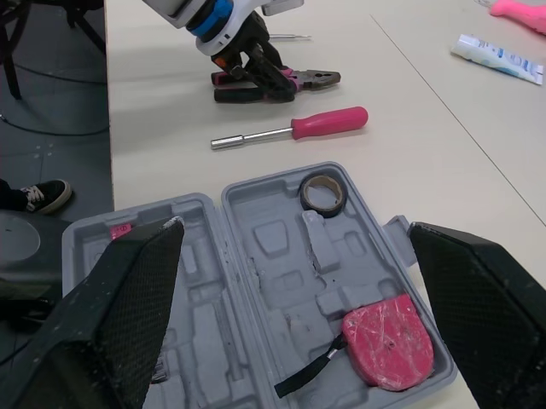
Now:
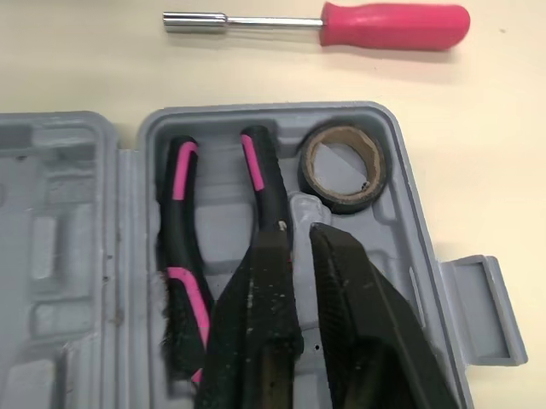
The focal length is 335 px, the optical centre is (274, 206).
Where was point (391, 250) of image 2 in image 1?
[357, 229]
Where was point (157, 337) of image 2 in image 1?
[256, 284]
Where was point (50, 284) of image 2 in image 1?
[196, 275]
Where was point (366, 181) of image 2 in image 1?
[336, 199]
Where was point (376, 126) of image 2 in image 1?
[334, 172]
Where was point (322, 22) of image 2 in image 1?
[292, 128]
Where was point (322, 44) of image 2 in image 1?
[295, 139]
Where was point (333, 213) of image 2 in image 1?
[323, 217]
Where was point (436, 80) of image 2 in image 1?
[360, 144]
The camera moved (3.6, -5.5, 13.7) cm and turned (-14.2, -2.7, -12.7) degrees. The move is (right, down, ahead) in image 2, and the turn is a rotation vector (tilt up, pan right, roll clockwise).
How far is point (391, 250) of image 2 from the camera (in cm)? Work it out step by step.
In image 1: (357, 229)
Lens distortion: small
Corrected for the turn = (357, 229) rotated by (14.2, 2.7, 12.7) degrees = (377, 166)
Disparity in y = 166 - 250 = -84 px
Pixels from centre = 166 - 206 = -40 px
Depth = (focal length × move down - pixels from centre × move ahead) / disparity = (335 × (-5.5) - (-40) × 13.7) / (-84) = (-1842.5 - (-548)) / (-84) = -1294.5 / (-84) = 15.4 cm
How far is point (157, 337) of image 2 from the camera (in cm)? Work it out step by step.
In image 1: (256, 284)
Lens distortion: small
Corrected for the turn = (256, 284) rotated by (14.2, 2.7, 12.7) degrees = (265, 196)
Disparity in y = 196 - 337 = -141 px
Pixels from centre = 196 - 206 = -10 px
Depth = (focal length × move down - pixels from centre × move ahead) / disparity = (335 × (-5.5) - (-10) × 13.7) / (-141) = (-1842.5 - (-137)) / (-141) = -1705.5 / (-141) = 12.1 cm
